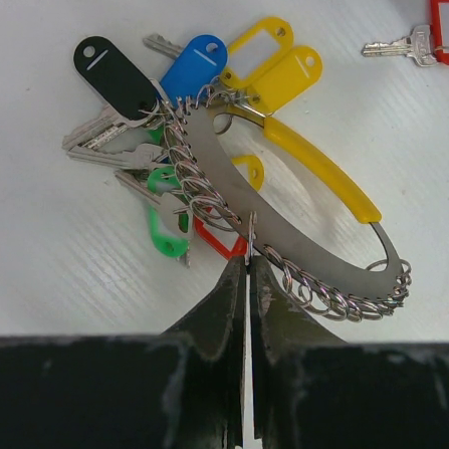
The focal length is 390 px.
If you walked around to the far side and faced the camera, would the red-tagged key near (x=447, y=8) be on your right or left relative to the black tag near (x=124, y=87)?

left

If this photo were flipped vertically, top to bottom, would the red-tagged key near (x=447, y=8) be on the left or right side of the black tag near (x=124, y=87)?

right

